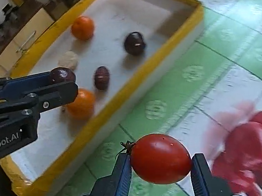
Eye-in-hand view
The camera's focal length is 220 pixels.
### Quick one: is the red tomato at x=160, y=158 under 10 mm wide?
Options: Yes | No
No

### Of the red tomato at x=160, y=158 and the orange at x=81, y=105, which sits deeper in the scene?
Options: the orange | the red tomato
the orange

